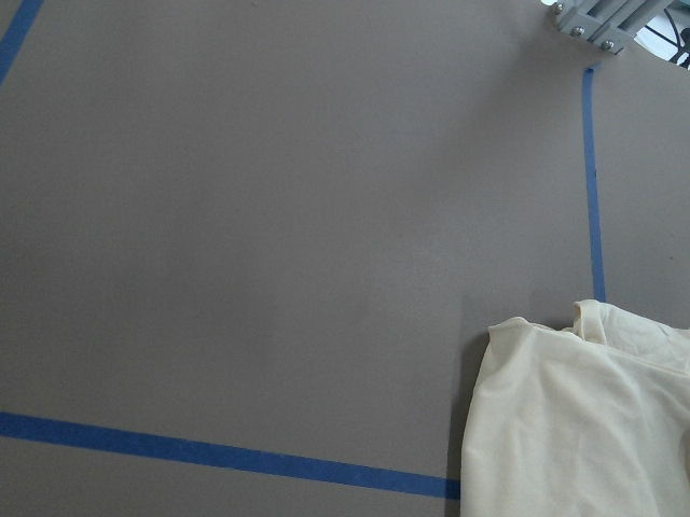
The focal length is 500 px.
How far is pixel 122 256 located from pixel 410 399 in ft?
0.563

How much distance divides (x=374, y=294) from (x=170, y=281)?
0.113 metres

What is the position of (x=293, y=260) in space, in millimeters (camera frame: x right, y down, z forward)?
(-29, -1, 285)

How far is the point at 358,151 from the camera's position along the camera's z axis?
325 mm

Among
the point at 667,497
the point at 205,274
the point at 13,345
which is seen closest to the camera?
the point at 13,345

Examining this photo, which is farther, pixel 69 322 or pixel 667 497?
pixel 667 497

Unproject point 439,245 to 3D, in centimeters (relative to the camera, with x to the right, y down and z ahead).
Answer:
(6.0, -1.1, 32.1)

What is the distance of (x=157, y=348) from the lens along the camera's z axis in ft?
0.810

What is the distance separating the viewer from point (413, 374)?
11.28 inches

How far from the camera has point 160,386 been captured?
0.242 metres

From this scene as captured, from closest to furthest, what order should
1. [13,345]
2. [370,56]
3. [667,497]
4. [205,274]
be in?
1. [13,345]
2. [205,274]
3. [667,497]
4. [370,56]

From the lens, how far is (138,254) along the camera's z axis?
259 mm

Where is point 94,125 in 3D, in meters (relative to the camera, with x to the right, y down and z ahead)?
(-0.137, -0.074, 0.274)

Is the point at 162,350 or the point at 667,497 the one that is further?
the point at 667,497

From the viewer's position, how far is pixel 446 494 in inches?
10.62

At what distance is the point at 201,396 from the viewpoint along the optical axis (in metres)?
0.246

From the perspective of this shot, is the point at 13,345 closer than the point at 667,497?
Yes

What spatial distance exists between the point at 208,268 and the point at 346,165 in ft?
0.361

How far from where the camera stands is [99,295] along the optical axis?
24.6cm

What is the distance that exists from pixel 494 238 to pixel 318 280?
5.08 inches

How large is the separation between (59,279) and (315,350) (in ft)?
0.432

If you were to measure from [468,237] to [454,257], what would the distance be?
0.020m

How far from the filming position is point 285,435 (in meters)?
0.253
